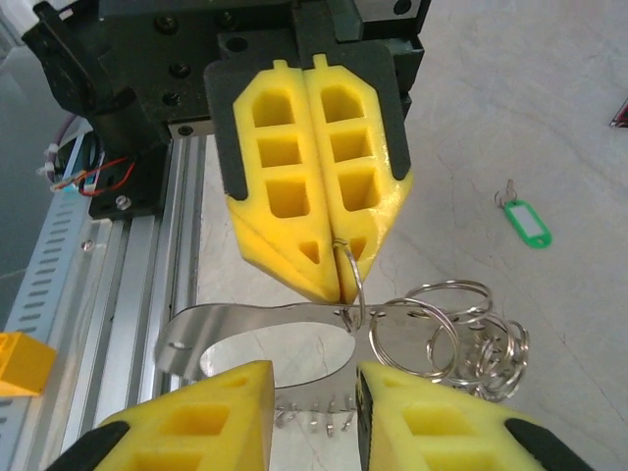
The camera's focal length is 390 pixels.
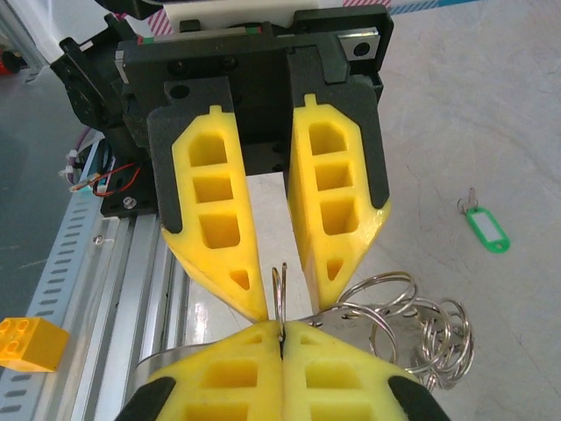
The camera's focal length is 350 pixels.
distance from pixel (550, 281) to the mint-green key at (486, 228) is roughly 6 centimetres
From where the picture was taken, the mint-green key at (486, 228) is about 31 centimetres away.
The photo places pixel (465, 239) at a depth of 30 centimetres.
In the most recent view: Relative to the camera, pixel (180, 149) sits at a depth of 10 centimetres.
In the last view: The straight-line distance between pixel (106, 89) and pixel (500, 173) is 39 centimetres.
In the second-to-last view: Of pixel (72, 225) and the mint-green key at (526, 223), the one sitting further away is pixel (72, 225).
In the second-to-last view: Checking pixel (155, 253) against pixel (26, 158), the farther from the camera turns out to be pixel (26, 158).
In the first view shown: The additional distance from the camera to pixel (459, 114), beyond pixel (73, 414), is 14 centimetres.
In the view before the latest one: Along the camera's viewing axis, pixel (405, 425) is 6 centimetres out.
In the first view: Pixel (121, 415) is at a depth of 7 centimetres.
